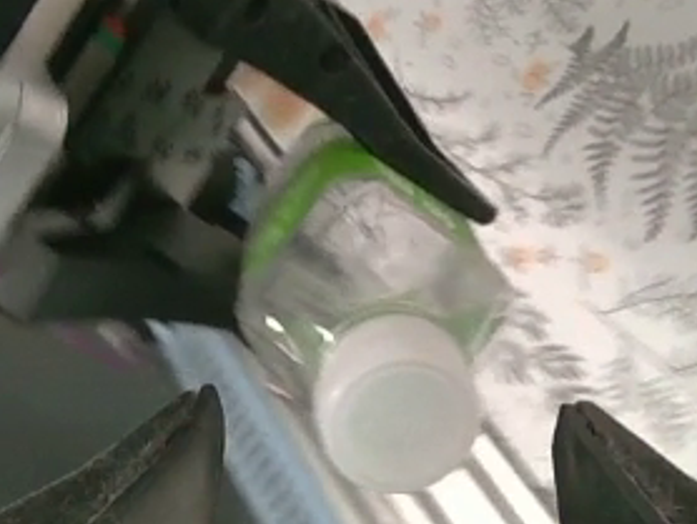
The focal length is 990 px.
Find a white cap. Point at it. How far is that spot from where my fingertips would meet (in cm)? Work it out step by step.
Where the fingertips would meet: pixel (386, 416), depth ≈ 14.9 cm
White cap: pixel (397, 404), depth ≈ 18.8 cm
Ahead = object depth - fingertip depth = 18.8 - 14.9 = 3.9 cm
Right of the fingertips ≈ 0.2 cm
Down from the fingertips ≈ 0.3 cm
Total distance = sqrt(ahead^2 + right^2 + down^2) = sqrt(3.9^2 + 0.2^2 + 0.3^2) = 3.9 cm
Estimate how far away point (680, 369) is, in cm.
43.0
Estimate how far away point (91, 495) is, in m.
0.102
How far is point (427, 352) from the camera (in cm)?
18.8
